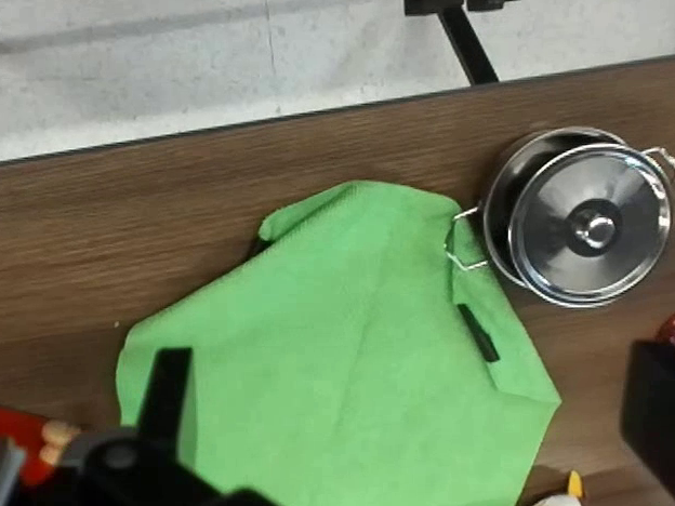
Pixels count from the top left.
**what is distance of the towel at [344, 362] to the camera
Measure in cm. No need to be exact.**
52 centimetres

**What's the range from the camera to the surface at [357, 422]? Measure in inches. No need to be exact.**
21 inches

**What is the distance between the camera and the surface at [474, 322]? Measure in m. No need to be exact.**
0.52 metres

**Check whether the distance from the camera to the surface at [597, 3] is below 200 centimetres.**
yes

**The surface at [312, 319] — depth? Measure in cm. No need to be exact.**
50 centimetres

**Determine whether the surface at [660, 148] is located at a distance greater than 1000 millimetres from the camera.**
no

